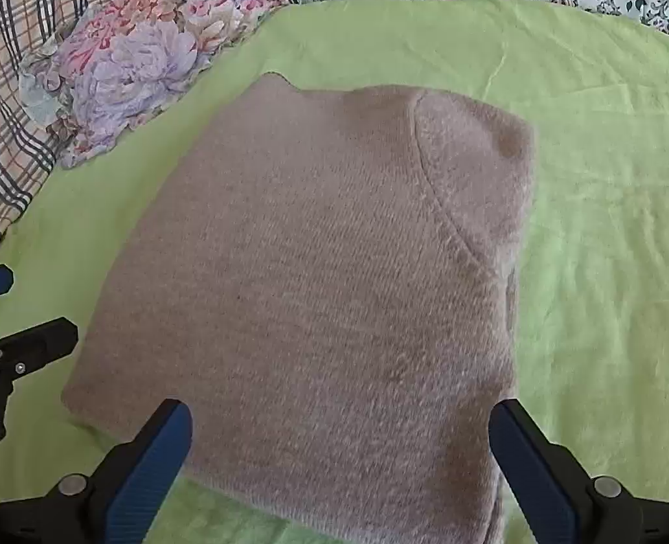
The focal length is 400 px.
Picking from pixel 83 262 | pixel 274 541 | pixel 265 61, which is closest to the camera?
pixel 274 541

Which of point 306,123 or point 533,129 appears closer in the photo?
point 533,129

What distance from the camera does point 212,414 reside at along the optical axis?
0.158 metres

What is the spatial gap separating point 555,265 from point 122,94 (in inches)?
22.67

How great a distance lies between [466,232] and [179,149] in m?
0.339

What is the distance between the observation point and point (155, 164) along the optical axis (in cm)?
39.5

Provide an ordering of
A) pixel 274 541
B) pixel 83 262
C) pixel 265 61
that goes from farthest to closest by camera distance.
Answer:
pixel 265 61 → pixel 83 262 → pixel 274 541

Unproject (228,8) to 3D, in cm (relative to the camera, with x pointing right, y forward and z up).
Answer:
(-17.2, 53.0, 42.9)

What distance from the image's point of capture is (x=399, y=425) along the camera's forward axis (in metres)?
0.140

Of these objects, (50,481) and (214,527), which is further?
(50,481)

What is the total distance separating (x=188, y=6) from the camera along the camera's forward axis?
0.500 metres

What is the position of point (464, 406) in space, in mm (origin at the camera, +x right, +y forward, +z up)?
(48, 137, -49)

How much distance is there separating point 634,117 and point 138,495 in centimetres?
41.9

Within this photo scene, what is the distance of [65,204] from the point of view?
1.313ft

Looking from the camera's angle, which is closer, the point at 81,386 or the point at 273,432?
the point at 273,432

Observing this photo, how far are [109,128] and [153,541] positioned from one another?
0.532m

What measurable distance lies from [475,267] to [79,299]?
11.69 inches

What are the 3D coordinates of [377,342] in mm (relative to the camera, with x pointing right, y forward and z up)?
(17, 159, -28)

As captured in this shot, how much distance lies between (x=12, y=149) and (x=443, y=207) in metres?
0.583

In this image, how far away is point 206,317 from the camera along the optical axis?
0.182 m

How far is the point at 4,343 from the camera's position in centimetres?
12.3

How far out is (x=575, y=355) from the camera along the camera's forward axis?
0.174 metres

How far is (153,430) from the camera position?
8.7 cm
